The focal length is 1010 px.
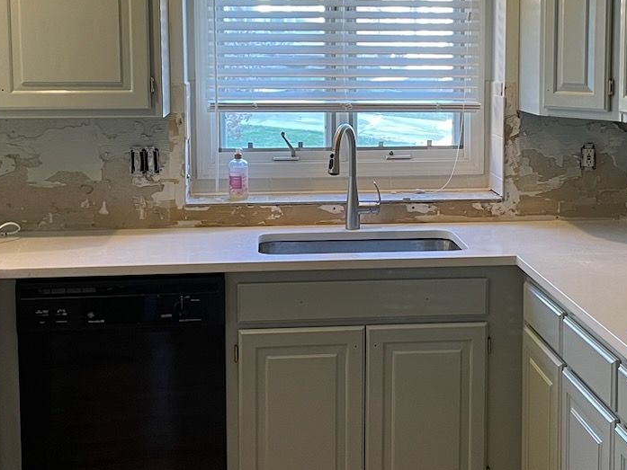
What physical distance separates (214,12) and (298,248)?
94 centimetres

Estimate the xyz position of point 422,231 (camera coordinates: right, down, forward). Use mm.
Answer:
(389, -14, 3595)

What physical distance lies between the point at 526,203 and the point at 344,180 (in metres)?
0.70

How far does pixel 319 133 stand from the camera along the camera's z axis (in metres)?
3.88

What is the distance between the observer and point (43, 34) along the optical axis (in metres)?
3.24

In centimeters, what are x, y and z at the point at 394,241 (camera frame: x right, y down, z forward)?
(29, 2, 364)

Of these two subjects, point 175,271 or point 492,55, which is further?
point 492,55

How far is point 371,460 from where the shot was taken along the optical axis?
3.25 m

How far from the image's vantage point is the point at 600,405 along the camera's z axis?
240 centimetres

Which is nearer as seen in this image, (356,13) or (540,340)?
(540,340)

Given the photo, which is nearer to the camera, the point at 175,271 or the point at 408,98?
the point at 175,271

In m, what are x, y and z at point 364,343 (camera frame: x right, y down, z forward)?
(0.16, 0.33, 3.17)

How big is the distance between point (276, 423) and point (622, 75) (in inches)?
60.1

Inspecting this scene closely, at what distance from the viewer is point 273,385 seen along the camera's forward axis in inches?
126

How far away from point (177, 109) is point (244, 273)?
2.62 feet

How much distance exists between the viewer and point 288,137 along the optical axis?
12.7 ft

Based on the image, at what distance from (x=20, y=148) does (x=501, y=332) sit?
1760 mm

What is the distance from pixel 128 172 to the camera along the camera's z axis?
12.0 feet

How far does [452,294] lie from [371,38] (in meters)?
1.15

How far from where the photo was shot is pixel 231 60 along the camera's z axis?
12.4 feet

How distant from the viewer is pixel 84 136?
3.61 meters
